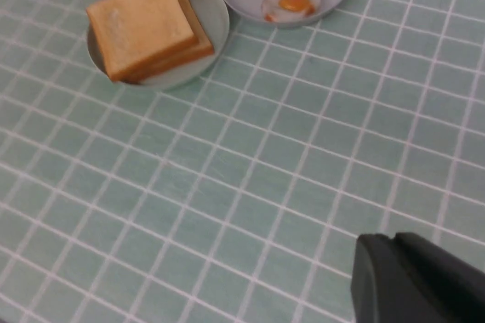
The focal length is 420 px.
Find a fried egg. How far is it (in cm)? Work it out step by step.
Location: (288, 6)
Opposite edges: (261, 7), (318, 7)
Apparent size = 318 − 261 = 57 px
True size ≈ 7.4 cm
Depth = focal length × true size / apparent size = 420 × 7.4 / 57 = 54.5 cm
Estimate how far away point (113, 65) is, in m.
0.499
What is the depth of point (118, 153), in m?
0.496
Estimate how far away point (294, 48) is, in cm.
53.4
